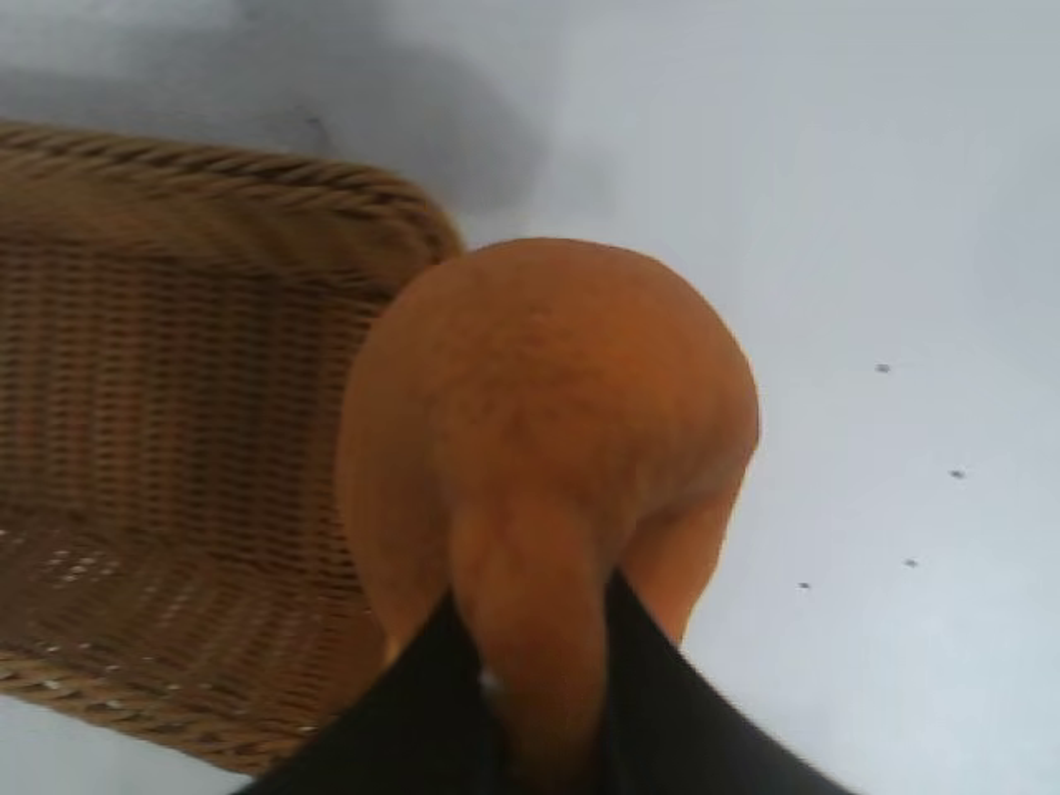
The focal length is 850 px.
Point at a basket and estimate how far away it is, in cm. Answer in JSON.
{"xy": [192, 290], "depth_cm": 33.7}
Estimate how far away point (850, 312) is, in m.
0.302
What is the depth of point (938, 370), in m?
0.298
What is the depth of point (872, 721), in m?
0.307
